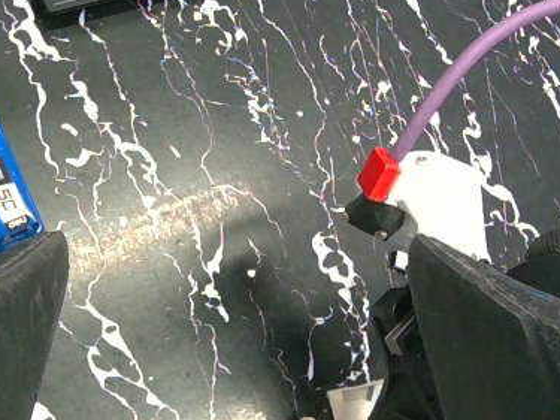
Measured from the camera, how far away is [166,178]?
38.2 cm

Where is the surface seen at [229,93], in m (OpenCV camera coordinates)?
(-0.037, -0.084, 0.415)

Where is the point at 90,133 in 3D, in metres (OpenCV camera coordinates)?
(-0.122, -0.049, 0.367)

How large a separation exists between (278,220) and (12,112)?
18.7 cm

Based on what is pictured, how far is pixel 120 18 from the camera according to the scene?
0.39 metres

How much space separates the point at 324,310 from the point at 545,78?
0.33 metres

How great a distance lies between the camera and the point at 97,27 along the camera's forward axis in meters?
0.39

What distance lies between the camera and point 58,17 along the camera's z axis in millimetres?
376

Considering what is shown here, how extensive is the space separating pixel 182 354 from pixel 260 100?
18.5 cm

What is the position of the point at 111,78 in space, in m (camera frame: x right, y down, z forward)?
(-0.113, -0.088, 0.382)

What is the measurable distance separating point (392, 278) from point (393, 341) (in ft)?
0.55

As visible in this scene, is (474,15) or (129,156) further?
(474,15)

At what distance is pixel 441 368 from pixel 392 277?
1.011 ft

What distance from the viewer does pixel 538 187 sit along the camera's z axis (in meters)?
0.52

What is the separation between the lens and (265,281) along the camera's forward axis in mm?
394

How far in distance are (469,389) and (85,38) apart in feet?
1.14

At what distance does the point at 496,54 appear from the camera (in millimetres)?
536

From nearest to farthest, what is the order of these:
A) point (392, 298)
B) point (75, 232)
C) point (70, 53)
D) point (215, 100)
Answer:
point (392, 298)
point (75, 232)
point (70, 53)
point (215, 100)

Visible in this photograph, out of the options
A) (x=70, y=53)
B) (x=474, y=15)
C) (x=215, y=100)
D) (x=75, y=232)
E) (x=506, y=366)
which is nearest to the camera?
(x=506, y=366)

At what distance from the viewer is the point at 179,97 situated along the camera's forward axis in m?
0.40

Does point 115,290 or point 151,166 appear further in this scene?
point 151,166

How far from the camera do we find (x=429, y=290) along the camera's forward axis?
0.14 m

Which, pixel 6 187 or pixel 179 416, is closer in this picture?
pixel 6 187
